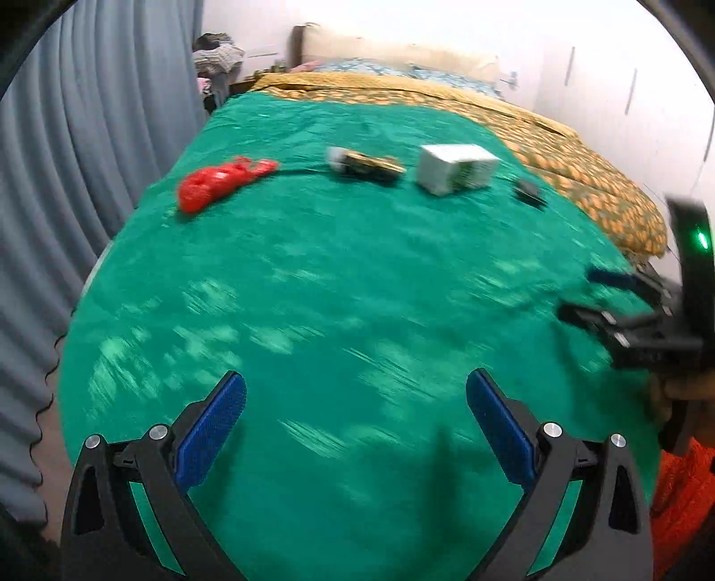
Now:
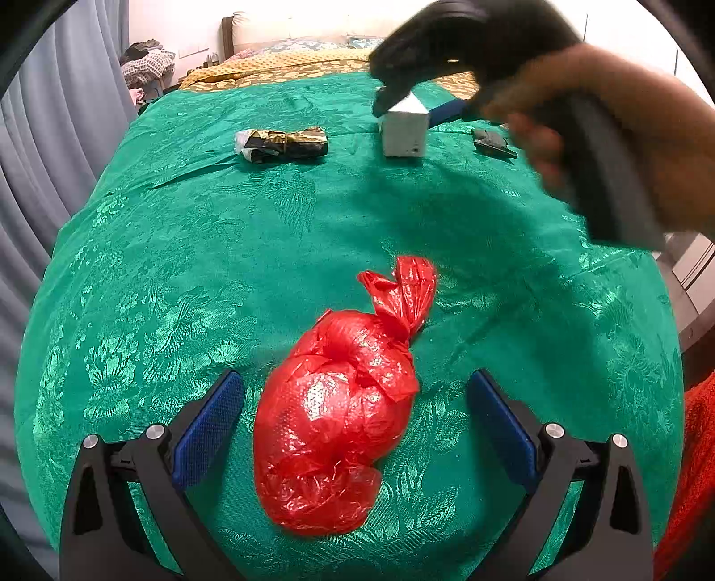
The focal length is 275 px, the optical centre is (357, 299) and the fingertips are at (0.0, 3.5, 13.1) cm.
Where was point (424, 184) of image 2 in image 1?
[470, 217]
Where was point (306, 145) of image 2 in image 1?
[387, 171]
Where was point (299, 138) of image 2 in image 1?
[383, 165]
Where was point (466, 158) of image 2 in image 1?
[505, 201]
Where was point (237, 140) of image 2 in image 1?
[329, 153]
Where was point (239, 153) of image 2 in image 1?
[327, 164]
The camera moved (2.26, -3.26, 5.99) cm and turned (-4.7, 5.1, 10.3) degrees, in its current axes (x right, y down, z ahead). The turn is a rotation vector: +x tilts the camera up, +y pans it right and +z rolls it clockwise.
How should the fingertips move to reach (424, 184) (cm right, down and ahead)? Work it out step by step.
Match in image 1: (470, 217)
Lens distortion: small
Without the rotation = (470, 217) rotated by (4.7, -5.1, -10.3) degrees = (427, 178)
Parallax in y = 178 - 184 = -6 px, too small to triangulate
Estimated depth ≈ 20.4 cm
Right of the camera ≈ 5.4 cm
Down from the camera ≈ -9.3 cm
From the fingertips = (right, down, depth) - fingertips = (5.4, -9.3, 20.4) - (0.0, 3.5, 13.1) = (5.4, -12.8, 7.3) cm
Is that point where the fingertips would close? no
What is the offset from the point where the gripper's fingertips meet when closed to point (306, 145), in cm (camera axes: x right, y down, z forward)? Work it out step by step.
Match in image 1: (387, 171)
Lens distortion: too large to triangulate
Estimated depth ≈ 20.8 cm
Right of the camera ≈ -4.4 cm
Down from the camera ≈ -13.3 cm
From the fingertips = (right, down, depth) - fingertips = (-4.4, -13.3, 20.8) - (0.0, 3.5, 13.1) = (-4.4, -16.8, 7.7) cm
Is that point where the fingertips would close? no
